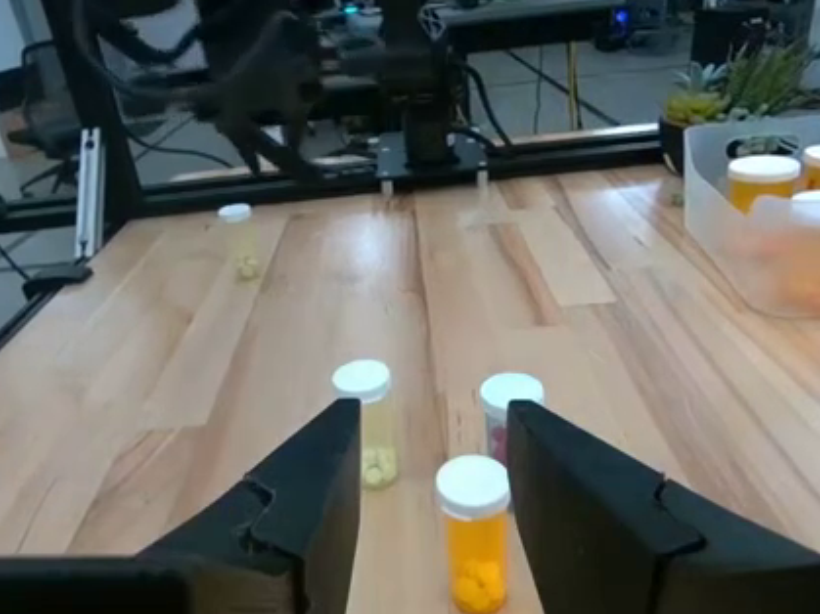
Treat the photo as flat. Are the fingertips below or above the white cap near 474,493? above
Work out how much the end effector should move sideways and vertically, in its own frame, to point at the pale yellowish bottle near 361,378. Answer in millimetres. 21 mm to the left, then 76 mm down
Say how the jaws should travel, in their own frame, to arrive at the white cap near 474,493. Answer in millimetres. 21 mm to the right, then 82 mm down, then 90 mm forward
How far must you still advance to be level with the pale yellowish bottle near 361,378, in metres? approximately 0.167 m
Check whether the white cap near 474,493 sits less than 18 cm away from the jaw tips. yes
